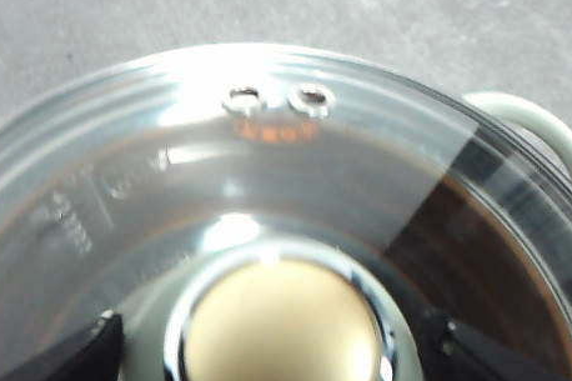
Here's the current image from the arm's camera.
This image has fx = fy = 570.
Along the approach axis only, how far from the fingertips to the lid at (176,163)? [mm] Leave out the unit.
83
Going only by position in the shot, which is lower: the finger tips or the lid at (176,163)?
the finger tips
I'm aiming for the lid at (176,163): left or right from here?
left
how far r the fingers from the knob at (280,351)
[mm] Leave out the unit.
21
